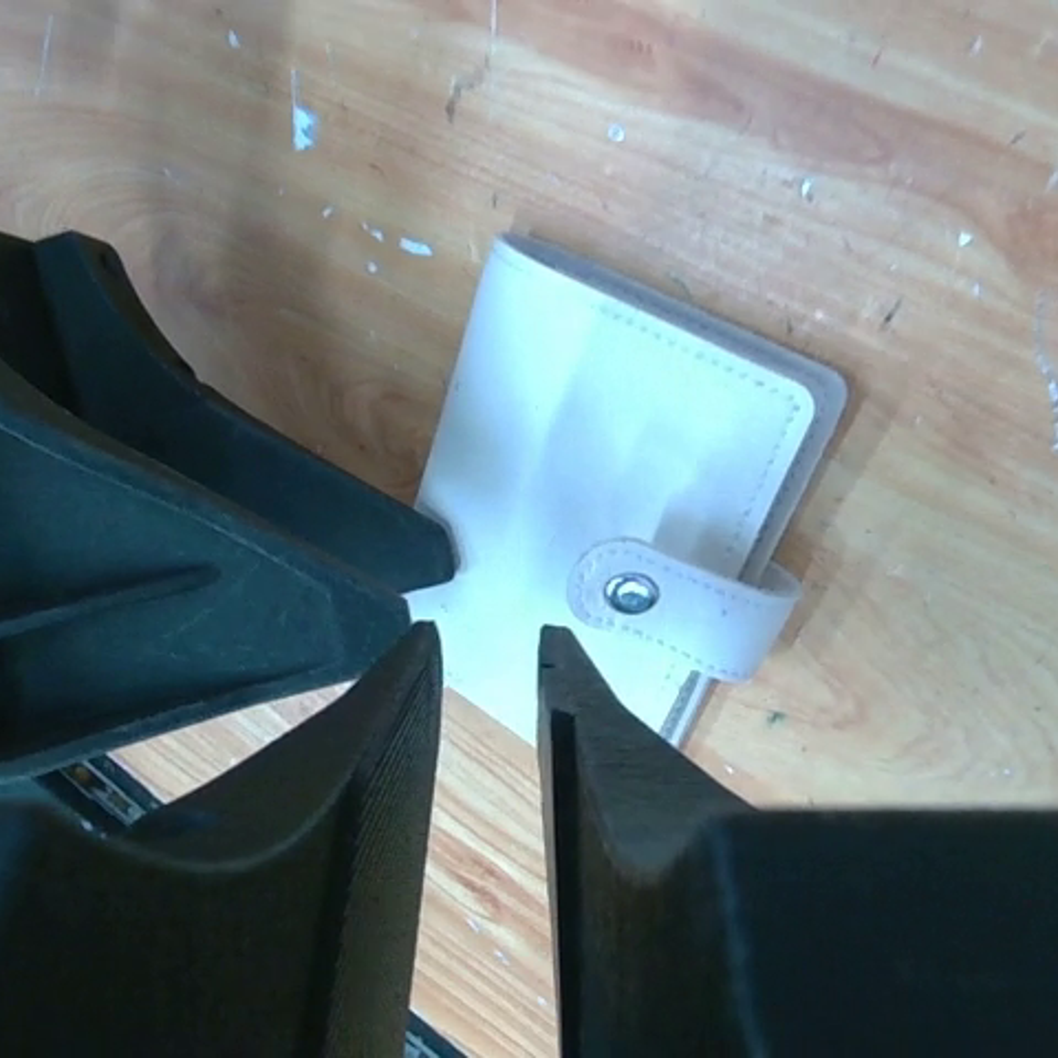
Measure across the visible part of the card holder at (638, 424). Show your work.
Real size ≈ 7.8 cm
Edge pixels: (430, 459), (770, 560)
Size in pixels = √((770 − 430)² + (560 − 459)²) = 355 px
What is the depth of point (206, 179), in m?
0.242
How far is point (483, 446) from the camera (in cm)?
20.5
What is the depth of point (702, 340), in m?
0.175
